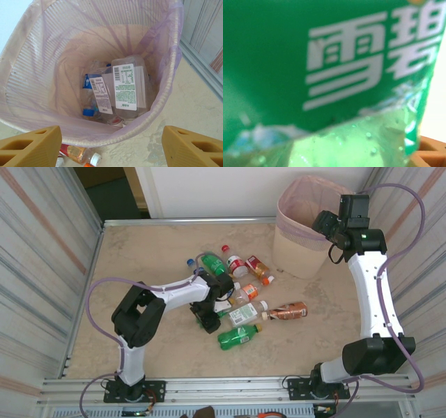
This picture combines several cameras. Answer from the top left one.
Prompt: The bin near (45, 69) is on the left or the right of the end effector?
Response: left

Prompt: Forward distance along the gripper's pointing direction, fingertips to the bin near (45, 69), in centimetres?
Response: approx. 18.9 centimetres

